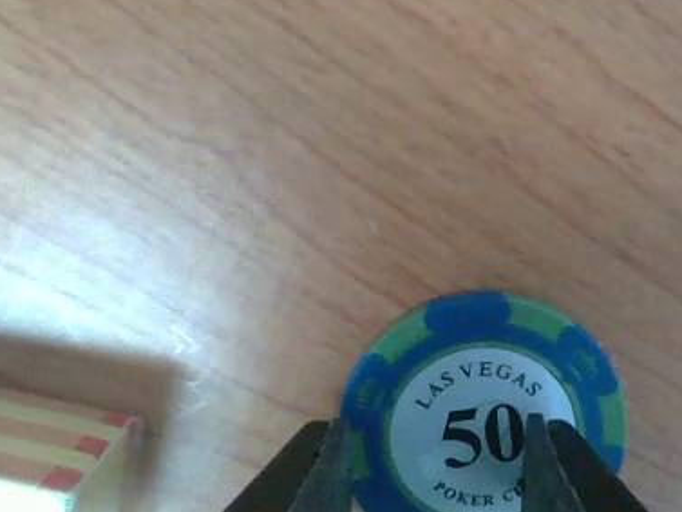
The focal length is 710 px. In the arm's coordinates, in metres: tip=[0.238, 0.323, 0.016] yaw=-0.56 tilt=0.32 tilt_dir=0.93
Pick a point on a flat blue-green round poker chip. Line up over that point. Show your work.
Flat blue-green round poker chip: pixel (482, 407)
Where the gripper would land: (435, 453)
Offset right in the picture ≈ 0.006 m
Offset up in the picture ≈ 0.006 m
Picture right, in the arm's axes = (cos(yaw), sin(yaw)) = (cos(-0.56), sin(-0.56)) = (0.847, -0.531)
Picture up, in the arm's axes = (-sin(yaw), cos(yaw)) = (0.531, 0.847)
Move = offset right × picture right + offset up × picture up = 0.006 × (0.847, -0.531) + 0.006 × (0.531, 0.847) = (0.008, 0.002) m
Target = tip + move = (0.238, 0.323) + (0.008, 0.002) = (0.246, 0.325) m
Length of the move = √(0.008² + 0.002²) = 0.008 m
Lined up before the move (within 0.02 m)? 0.008 < 0.02, so yes
